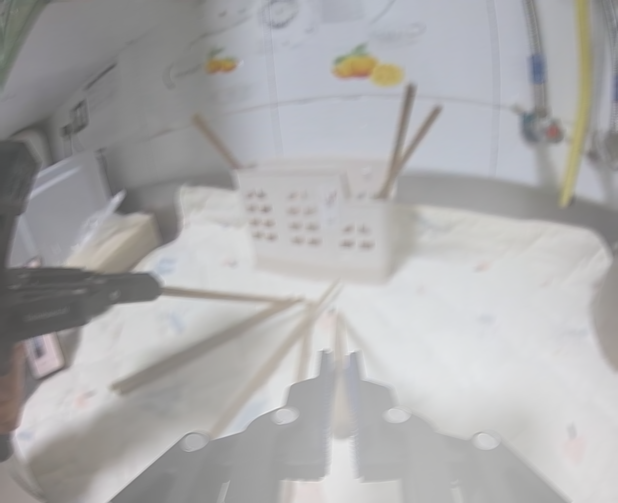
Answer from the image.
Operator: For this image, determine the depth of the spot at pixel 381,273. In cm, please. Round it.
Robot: 34 cm
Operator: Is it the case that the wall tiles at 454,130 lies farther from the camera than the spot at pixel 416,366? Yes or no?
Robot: yes
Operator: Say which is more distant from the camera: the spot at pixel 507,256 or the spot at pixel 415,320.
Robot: the spot at pixel 507,256
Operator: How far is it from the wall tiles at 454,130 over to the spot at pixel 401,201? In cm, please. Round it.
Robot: 13 cm
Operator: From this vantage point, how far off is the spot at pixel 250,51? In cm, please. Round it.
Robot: 39 cm
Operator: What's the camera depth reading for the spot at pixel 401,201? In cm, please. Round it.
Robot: 40 cm
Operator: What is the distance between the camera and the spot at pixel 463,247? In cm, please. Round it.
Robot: 37 cm
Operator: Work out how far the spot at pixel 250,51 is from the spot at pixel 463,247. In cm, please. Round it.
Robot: 45 cm
